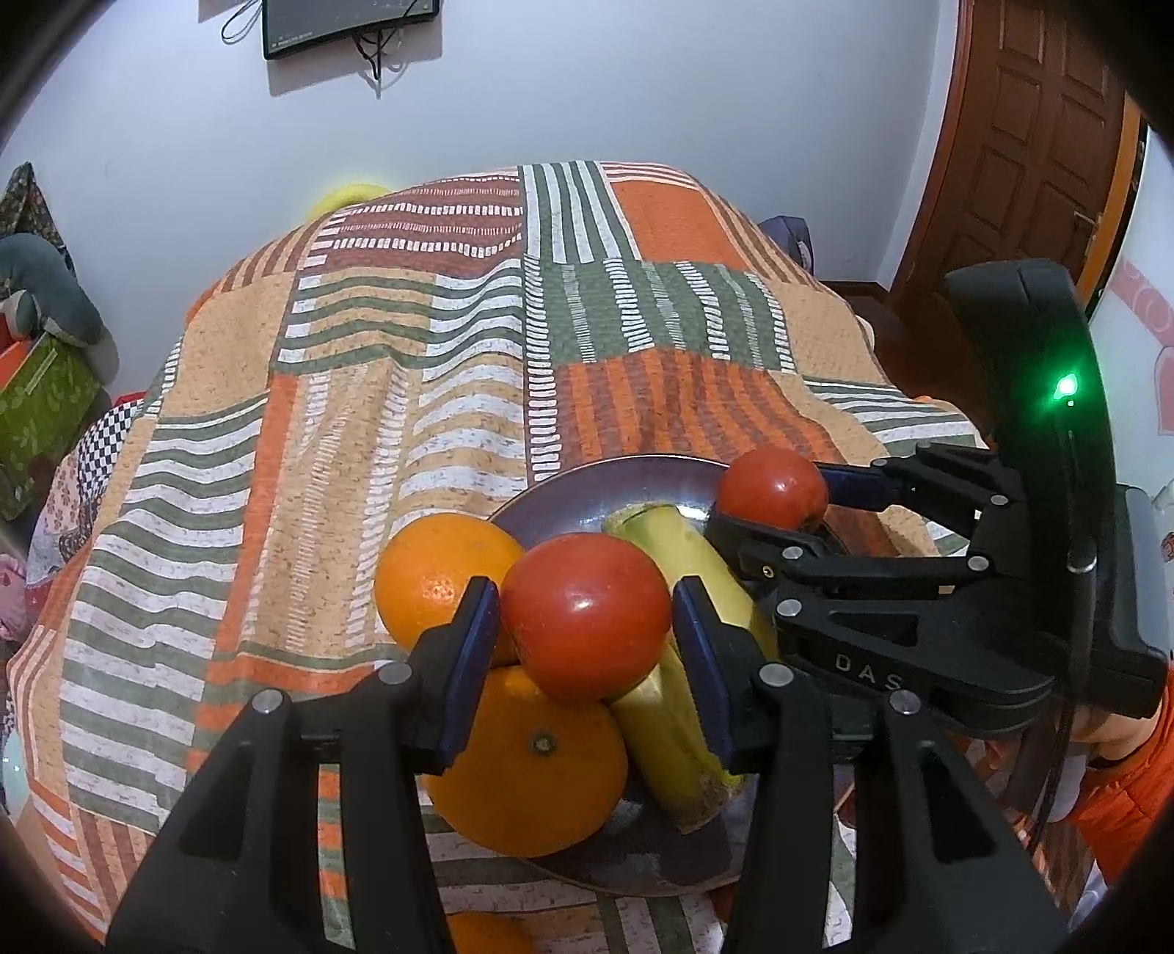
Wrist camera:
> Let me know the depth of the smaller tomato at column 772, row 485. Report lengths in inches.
Close to 6.5 inches.
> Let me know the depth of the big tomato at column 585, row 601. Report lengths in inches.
Close to 4.2 inches.
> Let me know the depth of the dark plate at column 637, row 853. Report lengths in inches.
Close to 4.8 inches.
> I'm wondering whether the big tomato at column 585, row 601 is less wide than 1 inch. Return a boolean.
false
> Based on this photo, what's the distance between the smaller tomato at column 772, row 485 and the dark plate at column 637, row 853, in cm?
It comes to 15.1 centimeters.
